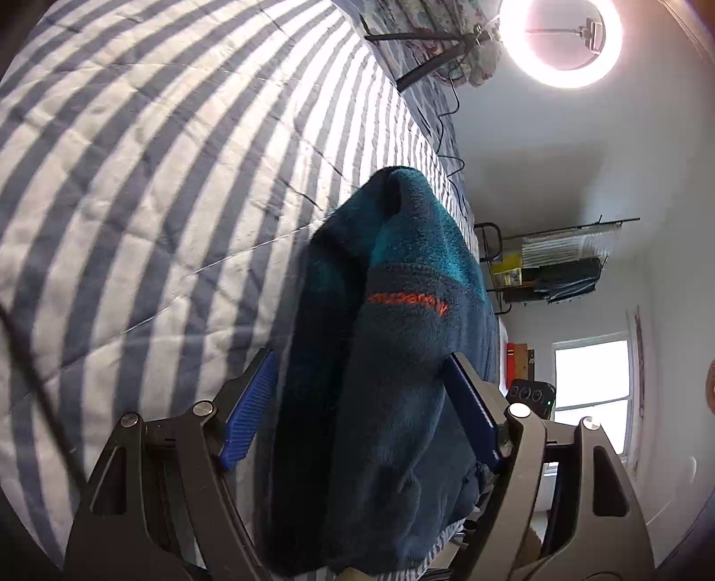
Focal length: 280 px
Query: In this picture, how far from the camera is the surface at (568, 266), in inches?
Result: 77.1
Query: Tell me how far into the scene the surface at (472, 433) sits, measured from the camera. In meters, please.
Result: 0.081
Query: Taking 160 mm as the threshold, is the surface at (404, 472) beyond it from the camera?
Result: No
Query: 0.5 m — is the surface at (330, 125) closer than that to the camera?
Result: Yes
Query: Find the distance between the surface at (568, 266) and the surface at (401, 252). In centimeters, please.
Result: 265.3
